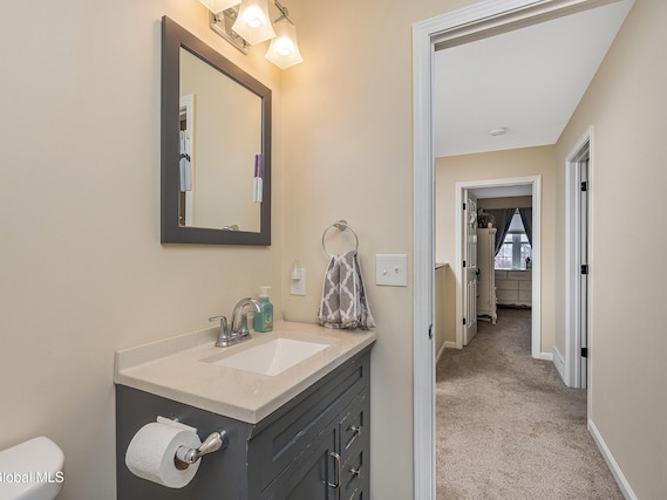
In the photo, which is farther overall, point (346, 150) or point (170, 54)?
point (346, 150)

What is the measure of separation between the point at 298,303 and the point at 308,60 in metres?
1.12

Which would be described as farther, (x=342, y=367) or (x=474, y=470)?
(x=474, y=470)

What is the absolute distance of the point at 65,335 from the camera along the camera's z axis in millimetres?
812

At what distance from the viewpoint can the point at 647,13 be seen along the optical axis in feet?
5.07

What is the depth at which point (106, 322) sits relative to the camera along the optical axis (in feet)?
2.95

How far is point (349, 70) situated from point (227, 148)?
24.2 inches

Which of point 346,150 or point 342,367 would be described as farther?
point 346,150

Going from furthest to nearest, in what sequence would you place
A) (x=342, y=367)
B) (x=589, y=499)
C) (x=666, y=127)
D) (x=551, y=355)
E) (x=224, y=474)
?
1. (x=551, y=355)
2. (x=589, y=499)
3. (x=666, y=127)
4. (x=342, y=367)
5. (x=224, y=474)

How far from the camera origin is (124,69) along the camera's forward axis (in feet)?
3.11

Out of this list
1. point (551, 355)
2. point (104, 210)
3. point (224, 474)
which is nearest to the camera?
point (224, 474)

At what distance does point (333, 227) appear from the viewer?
148 centimetres

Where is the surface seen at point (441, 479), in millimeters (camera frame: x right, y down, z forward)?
(568, 1218, 1811)

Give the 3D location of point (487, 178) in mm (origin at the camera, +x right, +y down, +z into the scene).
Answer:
(1799, -841, 4047)

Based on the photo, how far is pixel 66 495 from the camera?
2.68ft

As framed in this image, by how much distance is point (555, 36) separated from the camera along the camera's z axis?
1949 millimetres

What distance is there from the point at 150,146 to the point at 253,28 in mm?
632

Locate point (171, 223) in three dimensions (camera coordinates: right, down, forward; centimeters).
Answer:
(-52, -9, 106)

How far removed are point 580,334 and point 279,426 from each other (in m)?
3.13

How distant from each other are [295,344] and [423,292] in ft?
1.77

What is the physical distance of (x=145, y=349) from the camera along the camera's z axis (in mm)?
984

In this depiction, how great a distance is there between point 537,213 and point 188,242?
12.7 ft

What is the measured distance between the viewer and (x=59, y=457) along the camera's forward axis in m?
0.67
